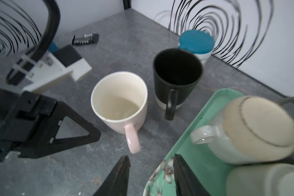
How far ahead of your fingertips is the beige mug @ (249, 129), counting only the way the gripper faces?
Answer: 4.5 centimetres
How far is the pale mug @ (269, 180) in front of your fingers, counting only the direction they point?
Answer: 0.8 centimetres
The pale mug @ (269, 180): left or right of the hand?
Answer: right
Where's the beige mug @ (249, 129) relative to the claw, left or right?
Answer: right
